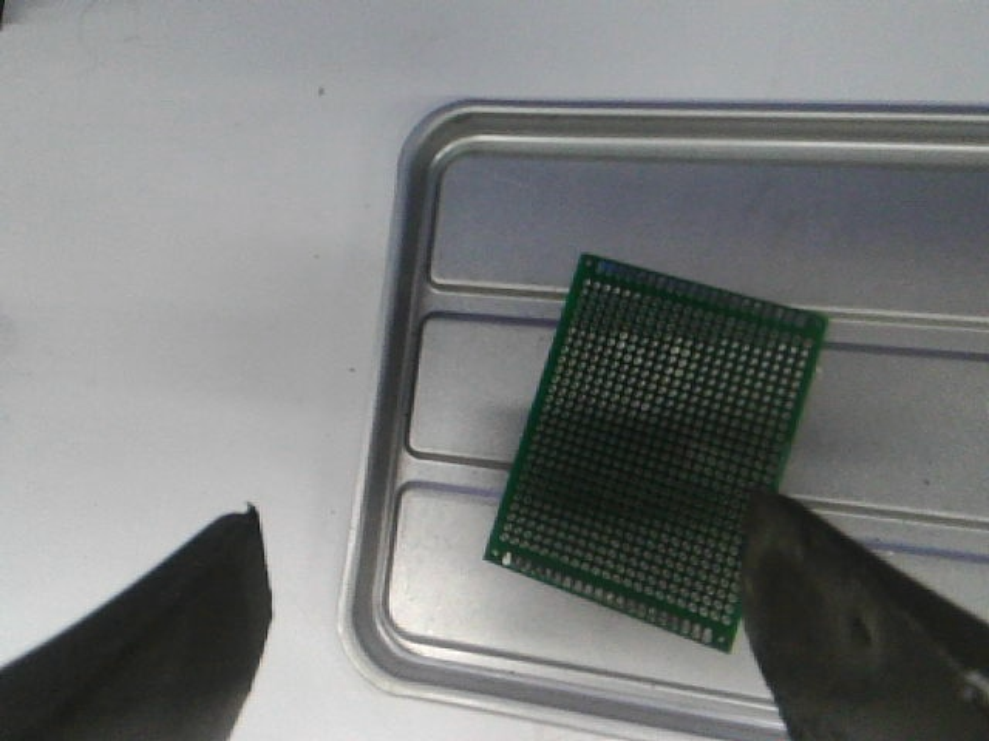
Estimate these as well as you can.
The gripper-frame move from the fingertips to the grey metal tray at (850, 215) is 3 inches right, 1 inch up and 3 inches forward.
Right now, the thin green circuit board at (671, 394) is 3 inches from the gripper tips.
